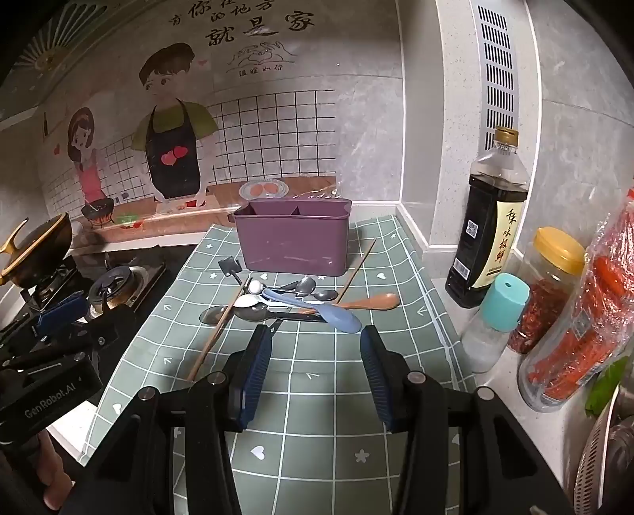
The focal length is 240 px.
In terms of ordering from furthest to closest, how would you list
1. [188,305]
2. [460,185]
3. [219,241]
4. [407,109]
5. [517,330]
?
1. [219,241]
2. [407,109]
3. [188,305]
4. [460,185]
5. [517,330]

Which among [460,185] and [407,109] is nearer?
[460,185]

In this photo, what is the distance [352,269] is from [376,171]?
0.236 m

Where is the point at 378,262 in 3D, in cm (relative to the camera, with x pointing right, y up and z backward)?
(11.2, 0.9, -43.1)

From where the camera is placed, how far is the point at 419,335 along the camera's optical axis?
28.5cm

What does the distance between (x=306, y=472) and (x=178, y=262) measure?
1.526ft

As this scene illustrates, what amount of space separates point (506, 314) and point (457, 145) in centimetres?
23.7

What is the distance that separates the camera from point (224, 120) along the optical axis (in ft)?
1.426

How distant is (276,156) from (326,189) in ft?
0.439

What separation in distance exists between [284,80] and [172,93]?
0.886 ft

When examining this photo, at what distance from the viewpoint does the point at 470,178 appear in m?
0.254

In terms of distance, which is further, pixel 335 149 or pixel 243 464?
pixel 335 149

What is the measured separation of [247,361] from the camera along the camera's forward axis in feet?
0.284

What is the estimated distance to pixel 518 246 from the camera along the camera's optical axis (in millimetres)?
336

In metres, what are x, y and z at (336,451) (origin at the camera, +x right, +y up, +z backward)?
(0.019, -0.174, -0.182)

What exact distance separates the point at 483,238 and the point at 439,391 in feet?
0.900

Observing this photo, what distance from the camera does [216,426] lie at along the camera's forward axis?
0.176 feet

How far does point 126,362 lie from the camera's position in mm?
248

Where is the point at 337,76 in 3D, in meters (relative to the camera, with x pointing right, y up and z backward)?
(0.043, 0.383, -0.376)

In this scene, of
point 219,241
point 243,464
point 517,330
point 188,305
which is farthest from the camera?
point 219,241

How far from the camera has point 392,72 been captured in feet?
1.176

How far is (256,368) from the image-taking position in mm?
89

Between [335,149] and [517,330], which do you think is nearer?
[517,330]
